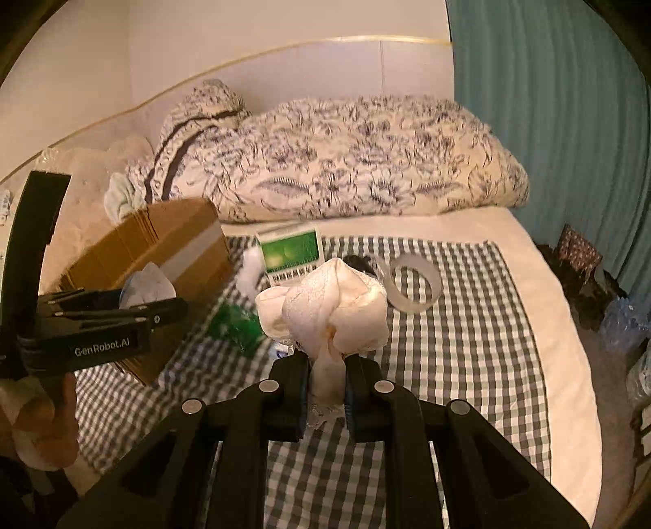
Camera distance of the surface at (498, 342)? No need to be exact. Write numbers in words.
twenty-six centimetres
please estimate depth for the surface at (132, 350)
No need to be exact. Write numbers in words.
ten centimetres
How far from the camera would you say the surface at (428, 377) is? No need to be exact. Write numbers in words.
twenty-five centimetres
